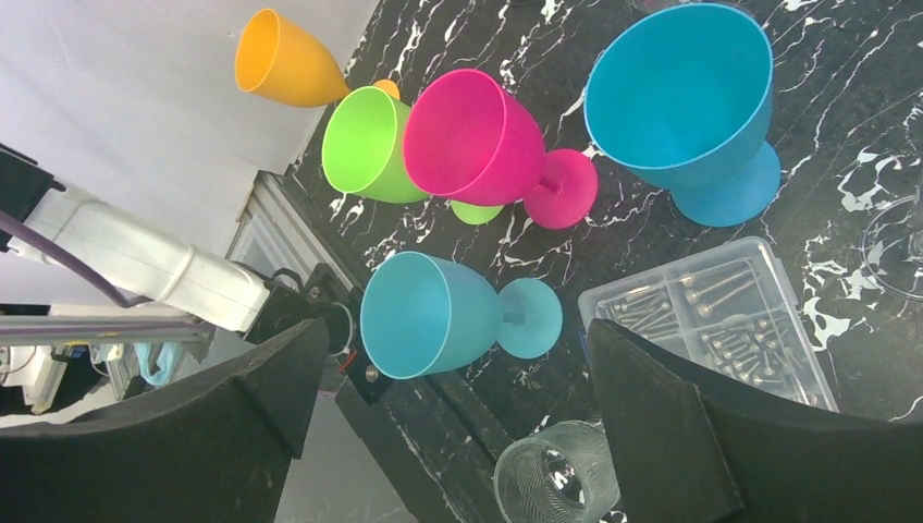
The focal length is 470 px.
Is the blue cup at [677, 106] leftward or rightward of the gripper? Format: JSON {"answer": "right"}
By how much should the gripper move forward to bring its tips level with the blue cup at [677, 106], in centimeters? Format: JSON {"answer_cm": 18.1}
